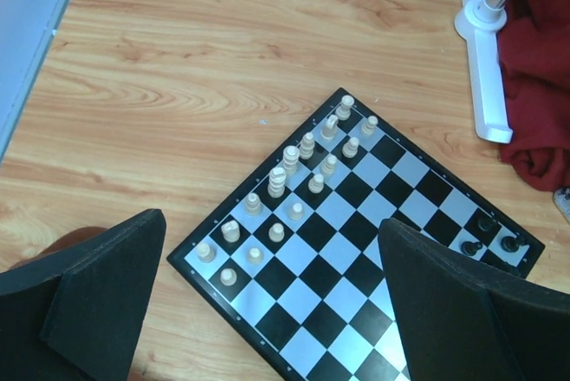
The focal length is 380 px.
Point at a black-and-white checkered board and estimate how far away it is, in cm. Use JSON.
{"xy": [304, 305], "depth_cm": 36.1}
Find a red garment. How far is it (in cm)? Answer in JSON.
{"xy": [564, 38], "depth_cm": 40.4}
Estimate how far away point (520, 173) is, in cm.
42.9
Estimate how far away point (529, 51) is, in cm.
43.4
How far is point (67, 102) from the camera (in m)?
0.446
